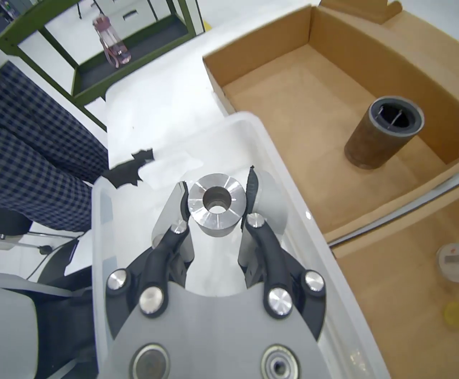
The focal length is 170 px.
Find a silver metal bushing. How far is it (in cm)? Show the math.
Location: (216, 190)
Endpoints: (196, 181), (237, 223)
Size in pixels = √((237 - 196)² + (223 - 181)²) = 59 px
Actual size ≈ 3.7 cm
Distance from the camera = focal length · actual size / size in pixels = 170 · 3.7 / 59 = 10.7 cm
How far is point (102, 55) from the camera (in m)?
0.913
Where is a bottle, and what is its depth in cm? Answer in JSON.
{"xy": [117, 53], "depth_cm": 84.6}
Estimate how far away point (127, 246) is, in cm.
23.6
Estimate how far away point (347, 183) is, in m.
0.208
